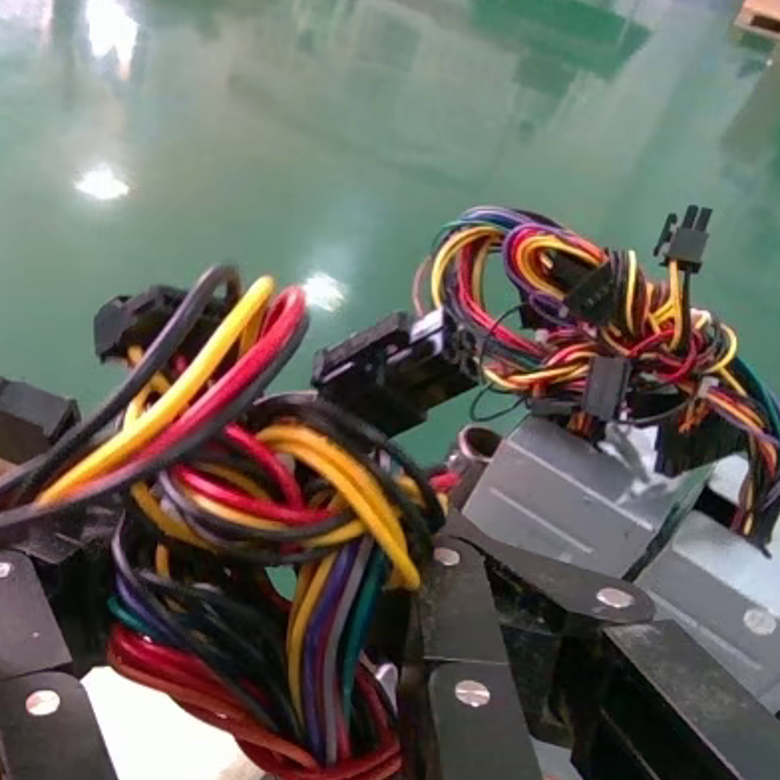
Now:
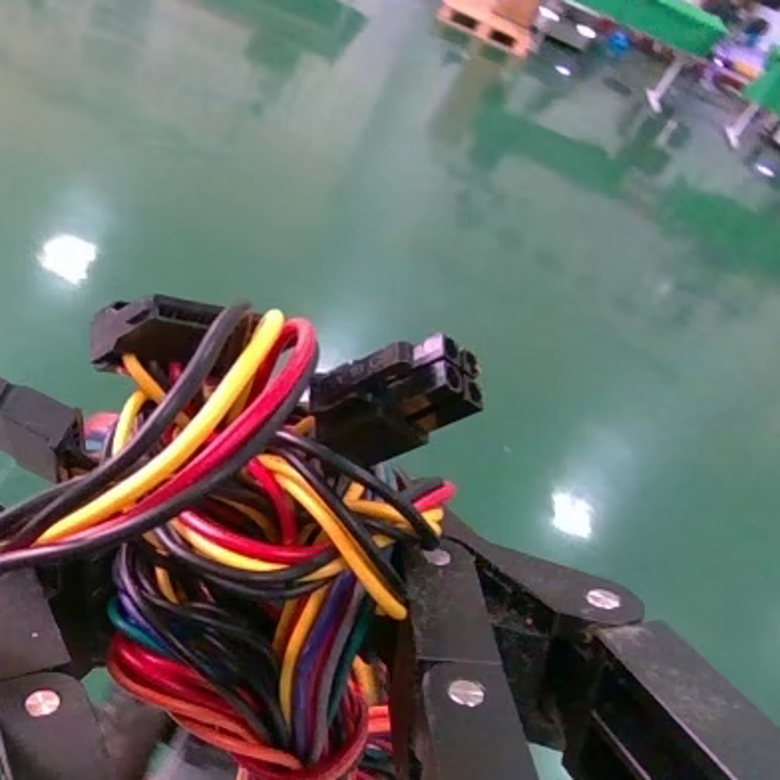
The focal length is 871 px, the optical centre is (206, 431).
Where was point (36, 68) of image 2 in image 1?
[311, 98]
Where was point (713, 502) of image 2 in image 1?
out of view
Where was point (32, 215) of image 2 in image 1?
[305, 229]
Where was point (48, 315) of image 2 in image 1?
[319, 316]
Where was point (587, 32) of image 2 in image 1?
out of view
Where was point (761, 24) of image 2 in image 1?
out of view
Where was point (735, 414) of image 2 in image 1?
out of view
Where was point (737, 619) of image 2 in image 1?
out of view
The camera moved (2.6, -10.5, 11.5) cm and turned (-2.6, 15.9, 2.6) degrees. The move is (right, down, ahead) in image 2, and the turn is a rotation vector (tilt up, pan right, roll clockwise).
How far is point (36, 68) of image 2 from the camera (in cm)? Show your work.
In image 1: (311, 98)
Lens distortion: small
With the camera's turn undone = (311, 98) rotated by (2.6, -15.9, -2.6) degrees = (51, 50)
Disparity in y = 50 - 68 = -18 px
Pixels from centre = 50 - 431 = -381 px
Depth = (focal length * move down - pixels from centre * move ahead) / disparity = (871 * (-10.5) - (-381) * 11.5) / (-18) = (-9145.5 - (-4381.5)) / (-18) = -4764 / (-18) = 264.7 cm
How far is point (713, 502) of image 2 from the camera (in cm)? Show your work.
In image 1: out of view, so can't triangulate
Depth by eye: about 222.1 cm
